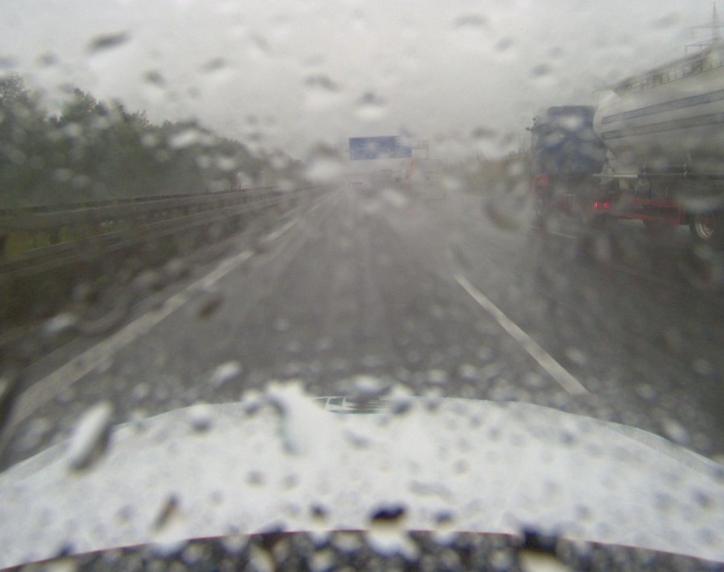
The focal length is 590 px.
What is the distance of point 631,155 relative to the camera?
14.8m

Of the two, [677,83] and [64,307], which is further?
[677,83]

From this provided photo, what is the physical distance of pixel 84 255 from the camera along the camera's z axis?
8.52 m

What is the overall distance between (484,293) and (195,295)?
3824 mm

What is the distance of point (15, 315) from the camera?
6785mm

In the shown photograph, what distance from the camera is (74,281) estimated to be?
8760 mm

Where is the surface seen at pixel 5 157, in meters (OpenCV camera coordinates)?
(-30.11, -10.73, 47.42)

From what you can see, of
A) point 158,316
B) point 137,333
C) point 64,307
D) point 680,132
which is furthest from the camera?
point 680,132

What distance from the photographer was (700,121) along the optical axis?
410 inches

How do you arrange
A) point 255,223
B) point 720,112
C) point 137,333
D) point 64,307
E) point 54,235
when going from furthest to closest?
point 255,223
point 720,112
point 54,235
point 64,307
point 137,333

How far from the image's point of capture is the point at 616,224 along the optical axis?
1453 cm

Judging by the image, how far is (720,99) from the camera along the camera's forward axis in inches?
384

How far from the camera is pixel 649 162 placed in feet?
41.7

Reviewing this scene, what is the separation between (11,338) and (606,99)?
15.8m

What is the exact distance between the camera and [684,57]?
10835 millimetres

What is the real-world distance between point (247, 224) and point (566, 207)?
10528 millimetres

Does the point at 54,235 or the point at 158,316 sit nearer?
the point at 158,316

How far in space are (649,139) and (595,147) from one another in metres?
5.67

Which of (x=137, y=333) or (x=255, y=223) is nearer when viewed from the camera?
(x=137, y=333)

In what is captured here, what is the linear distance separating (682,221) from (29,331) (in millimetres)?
11228

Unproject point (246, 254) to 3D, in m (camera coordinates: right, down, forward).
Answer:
(-2.44, -0.72, 12.26)

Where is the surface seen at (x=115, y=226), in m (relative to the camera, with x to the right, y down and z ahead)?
(-4.69, -1.16, 10.93)

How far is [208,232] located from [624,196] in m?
10.8
